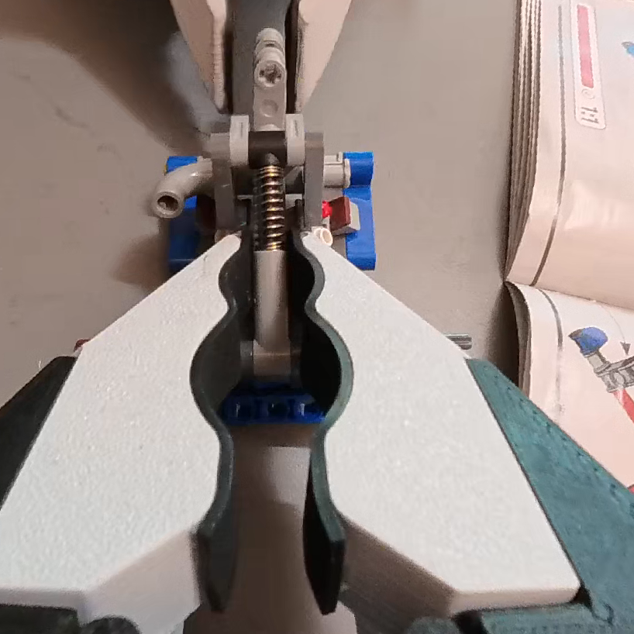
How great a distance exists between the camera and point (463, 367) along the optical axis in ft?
0.312

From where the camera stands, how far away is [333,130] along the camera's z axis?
20.3cm

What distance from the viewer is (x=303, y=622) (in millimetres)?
152

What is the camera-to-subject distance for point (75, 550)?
0.066 meters

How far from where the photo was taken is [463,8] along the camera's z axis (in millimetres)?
233
